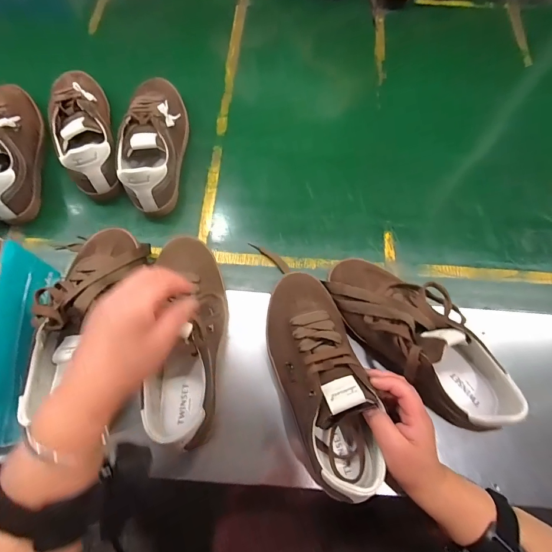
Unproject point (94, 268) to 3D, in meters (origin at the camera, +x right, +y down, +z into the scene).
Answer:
(-0.227, -0.009, 0.437)

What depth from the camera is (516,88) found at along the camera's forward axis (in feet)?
3.001

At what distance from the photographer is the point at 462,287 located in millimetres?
535

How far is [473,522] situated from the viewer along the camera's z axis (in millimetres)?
337

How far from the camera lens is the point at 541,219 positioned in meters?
0.576

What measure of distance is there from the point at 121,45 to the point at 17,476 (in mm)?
815

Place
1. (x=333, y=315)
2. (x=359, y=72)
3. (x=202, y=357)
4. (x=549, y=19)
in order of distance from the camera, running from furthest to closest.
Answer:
(x=359, y=72) → (x=549, y=19) → (x=333, y=315) → (x=202, y=357)

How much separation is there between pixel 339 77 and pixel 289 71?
167mm

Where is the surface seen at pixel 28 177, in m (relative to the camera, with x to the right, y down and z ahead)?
(-0.381, -0.152, 0.541)

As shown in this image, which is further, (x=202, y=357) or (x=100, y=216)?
(x=100, y=216)

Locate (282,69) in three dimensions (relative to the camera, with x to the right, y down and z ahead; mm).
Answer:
(21, -653, 1112)

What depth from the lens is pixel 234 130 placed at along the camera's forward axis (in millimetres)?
1263

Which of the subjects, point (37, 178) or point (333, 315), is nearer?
point (333, 315)

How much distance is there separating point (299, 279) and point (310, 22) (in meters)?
0.867

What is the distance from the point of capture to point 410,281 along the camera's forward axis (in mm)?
539

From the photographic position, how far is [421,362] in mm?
377

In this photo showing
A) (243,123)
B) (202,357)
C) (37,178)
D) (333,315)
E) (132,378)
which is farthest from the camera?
(243,123)

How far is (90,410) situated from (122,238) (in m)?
0.282

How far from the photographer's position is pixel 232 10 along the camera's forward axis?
0.776 metres

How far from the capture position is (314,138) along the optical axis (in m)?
1.240

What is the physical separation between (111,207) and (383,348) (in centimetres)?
47.9
